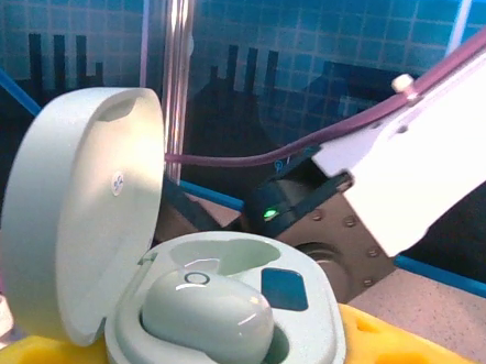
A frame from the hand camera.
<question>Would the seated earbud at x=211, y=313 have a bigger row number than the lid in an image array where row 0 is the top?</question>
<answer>yes</answer>
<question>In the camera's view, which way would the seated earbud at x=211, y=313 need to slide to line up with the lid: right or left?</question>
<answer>left</answer>
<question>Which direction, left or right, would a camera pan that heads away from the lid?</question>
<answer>right</answer>
